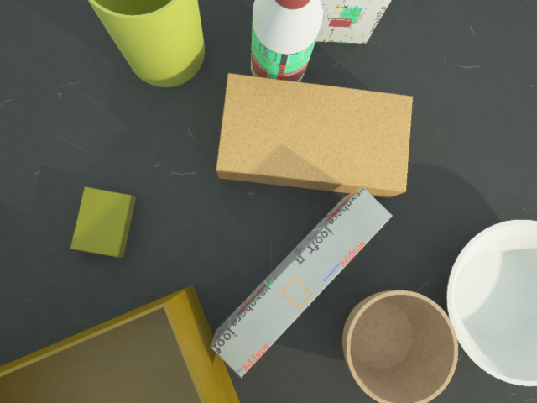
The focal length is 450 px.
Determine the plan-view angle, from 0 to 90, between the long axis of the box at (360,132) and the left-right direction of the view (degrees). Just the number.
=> 6
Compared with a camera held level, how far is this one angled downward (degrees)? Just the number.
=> 83
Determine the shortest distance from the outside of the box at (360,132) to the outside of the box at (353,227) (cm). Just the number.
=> 0.5
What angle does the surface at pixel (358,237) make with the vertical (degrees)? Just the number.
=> 90
